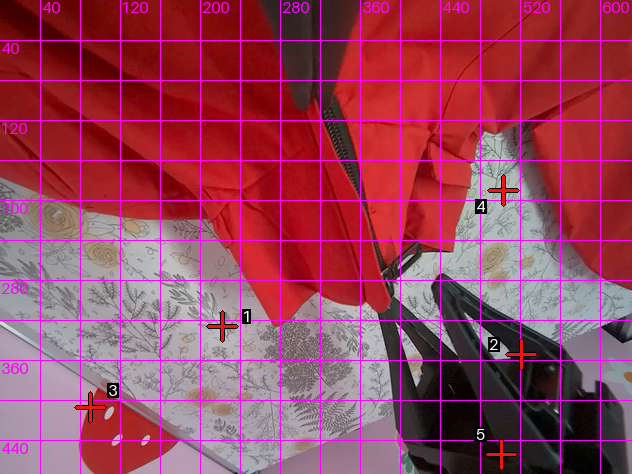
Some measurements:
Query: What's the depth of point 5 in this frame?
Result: 109 mm
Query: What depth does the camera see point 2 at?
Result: 134 mm
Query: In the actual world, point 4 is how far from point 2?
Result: 196 mm
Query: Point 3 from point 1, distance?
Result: 199 mm
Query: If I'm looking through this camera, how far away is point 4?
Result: 277 mm
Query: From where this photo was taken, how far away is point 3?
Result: 321 mm
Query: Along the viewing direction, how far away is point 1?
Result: 301 mm
